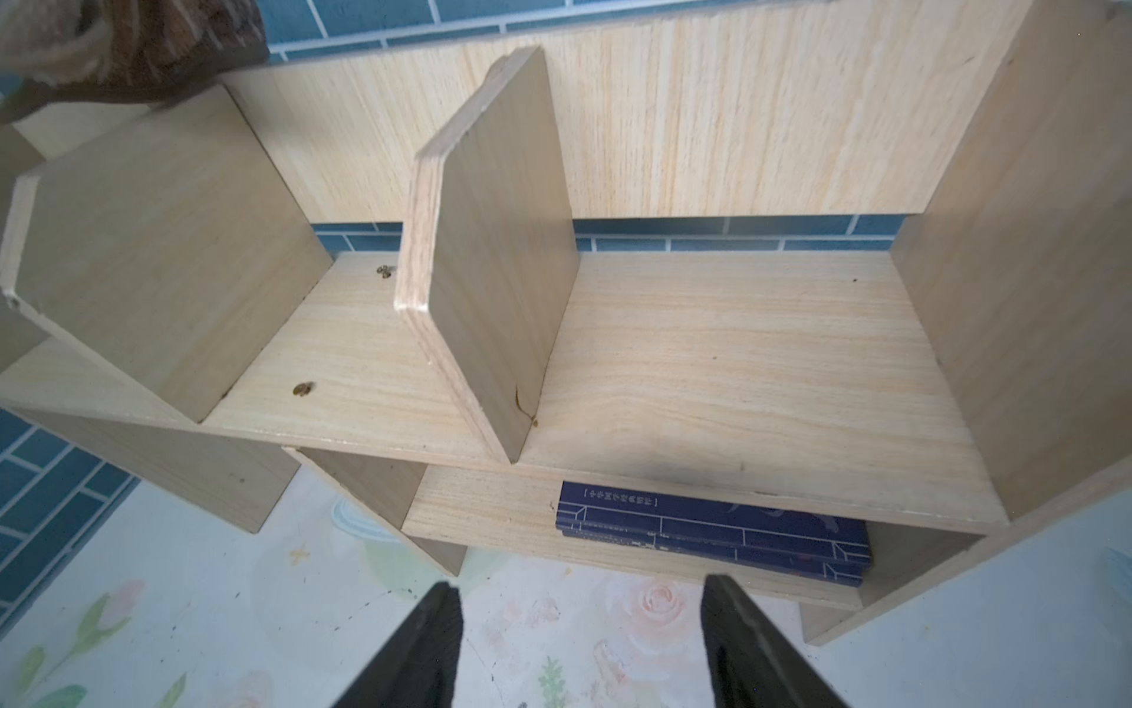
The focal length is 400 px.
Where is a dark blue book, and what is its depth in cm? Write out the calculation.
Position in the image: (819, 537)
Edge pixels: (558, 503), (868, 545)
Apparent size = √((868 - 558)² + (545 - 503)²) = 313 px
Actual size ≈ 19.0 cm
Depth = focal length × actual size / apparent size = 400 × 19.0 / 313 = 24.3 cm
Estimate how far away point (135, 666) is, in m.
0.395
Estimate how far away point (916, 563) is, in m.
0.194
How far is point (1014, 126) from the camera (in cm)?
15.1
